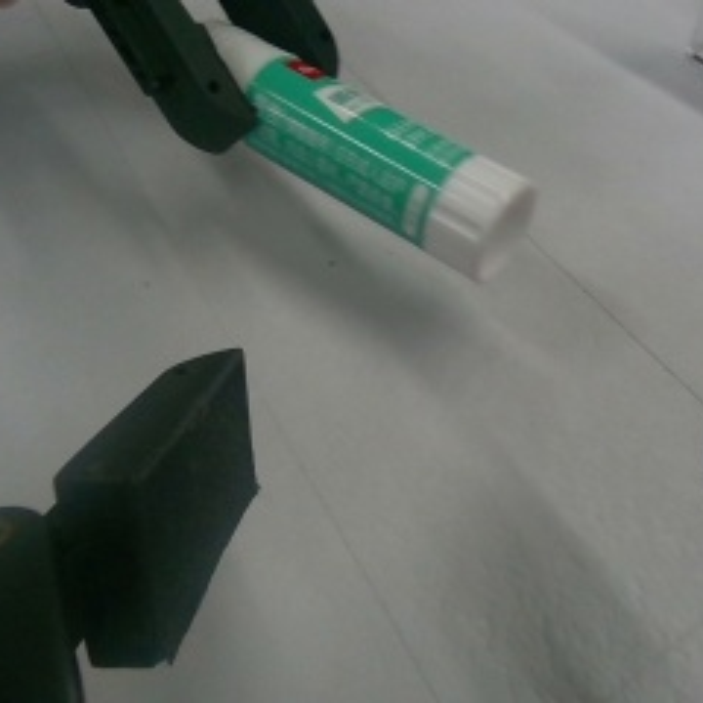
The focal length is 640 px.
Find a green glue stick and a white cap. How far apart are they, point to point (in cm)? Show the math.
Green glue stick: at (414, 180), depth ≈ 13.8 cm
White cap: at (487, 197), depth ≈ 13.5 cm
Offset in the image plane ≈ 1.6 cm
Depth offset = 13.8 − 13.5 = 0.3 cm
Total distance = √(offset in the image plane² + depth offset²) = √(1.6² + 0.3²) = 1.6 cm
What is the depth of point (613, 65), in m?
0.248
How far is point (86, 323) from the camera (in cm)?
18.0
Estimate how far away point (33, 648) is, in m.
0.048
